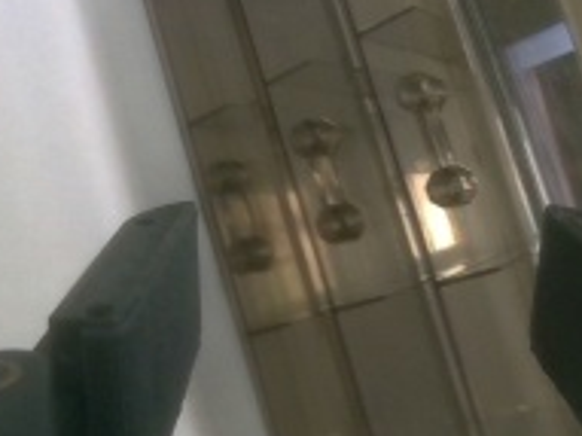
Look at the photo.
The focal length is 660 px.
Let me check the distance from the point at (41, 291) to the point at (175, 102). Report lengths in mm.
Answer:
82 millimetres
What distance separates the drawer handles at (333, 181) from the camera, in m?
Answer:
0.191 metres
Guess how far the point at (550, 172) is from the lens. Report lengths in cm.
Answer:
17.1 centimetres
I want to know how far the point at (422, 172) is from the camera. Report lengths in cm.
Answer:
17.5 centimetres
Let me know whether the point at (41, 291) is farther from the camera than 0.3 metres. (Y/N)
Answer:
N
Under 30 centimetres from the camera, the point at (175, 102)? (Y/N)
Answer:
Y
